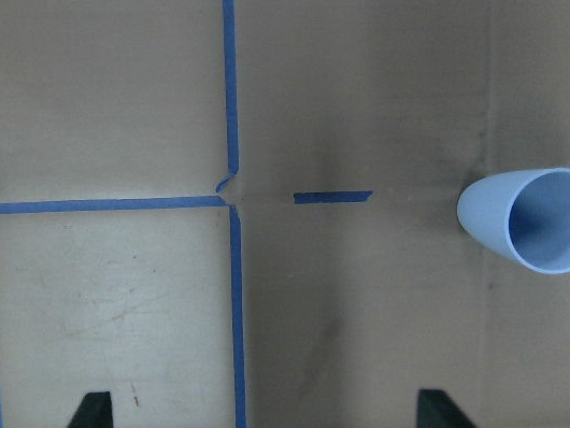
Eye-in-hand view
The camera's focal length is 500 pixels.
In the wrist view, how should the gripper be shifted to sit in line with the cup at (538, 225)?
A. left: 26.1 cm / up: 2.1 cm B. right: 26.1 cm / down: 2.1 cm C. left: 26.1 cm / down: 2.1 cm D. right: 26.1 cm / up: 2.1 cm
D.
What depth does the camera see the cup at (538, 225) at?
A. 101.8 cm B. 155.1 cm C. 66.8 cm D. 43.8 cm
D.
